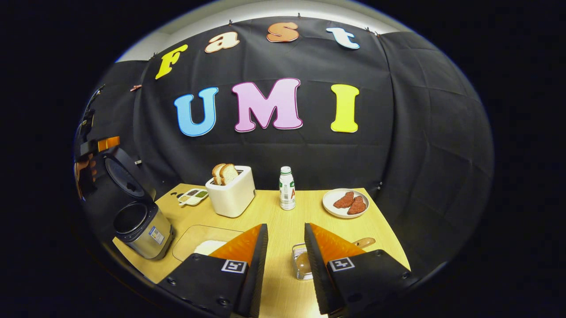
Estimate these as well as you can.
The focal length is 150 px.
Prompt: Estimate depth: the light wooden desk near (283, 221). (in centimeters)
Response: I'd estimate 48.7 cm.

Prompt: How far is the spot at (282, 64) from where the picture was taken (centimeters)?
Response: Approximately 58.9 cm.

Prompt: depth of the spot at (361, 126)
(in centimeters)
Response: About 68.5 cm.

